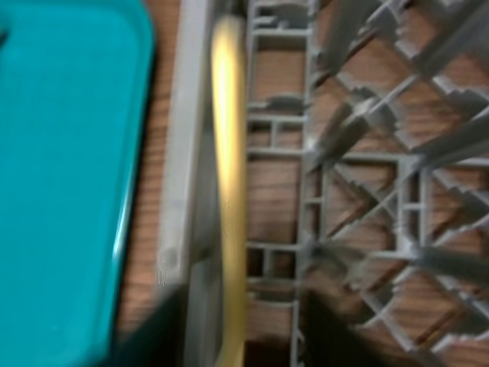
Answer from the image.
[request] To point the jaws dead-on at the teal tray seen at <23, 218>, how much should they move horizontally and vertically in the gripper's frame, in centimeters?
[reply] 14.2 to the left and 3.9 down
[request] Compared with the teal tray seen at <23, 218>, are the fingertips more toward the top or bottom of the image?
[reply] bottom
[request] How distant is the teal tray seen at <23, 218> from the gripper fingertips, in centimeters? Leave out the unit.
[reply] 18.5
